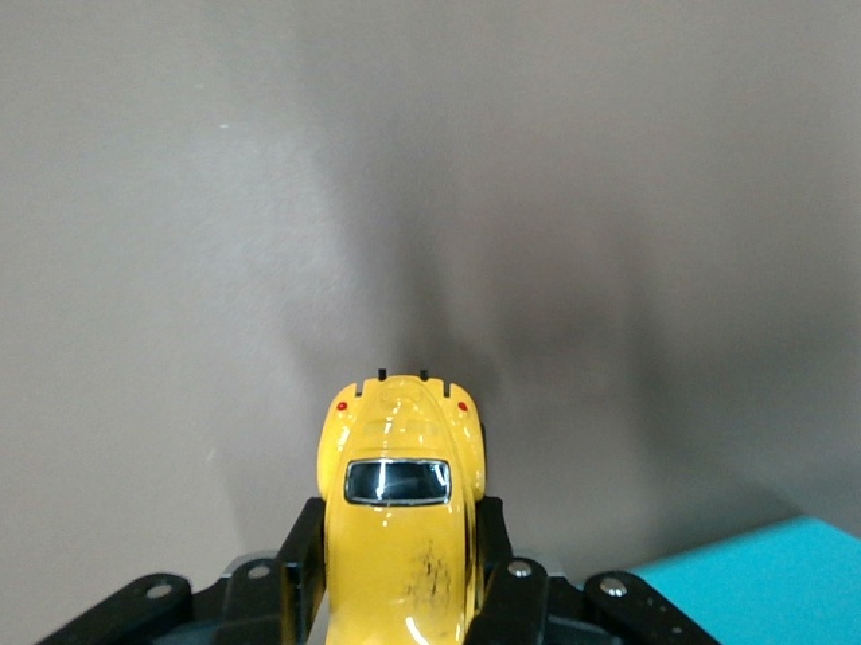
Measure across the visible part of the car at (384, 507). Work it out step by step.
Physical size ≈ 4.0 cm
Edge pixels: (326, 507), (475, 507)
Size in the image = 475 - 326 = 149 px
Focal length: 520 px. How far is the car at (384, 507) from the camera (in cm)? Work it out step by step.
Depth = focal length * physical size / size in the image = 520 * 4.0 / 149 = 14.0 cm
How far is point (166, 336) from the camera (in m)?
0.23
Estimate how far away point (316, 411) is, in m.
0.24
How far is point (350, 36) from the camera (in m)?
0.22
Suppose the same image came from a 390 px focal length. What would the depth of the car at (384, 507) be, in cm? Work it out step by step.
Depth = focal length * physical size / size in the image = 390 * 4.0 / 149 = 10.5 cm
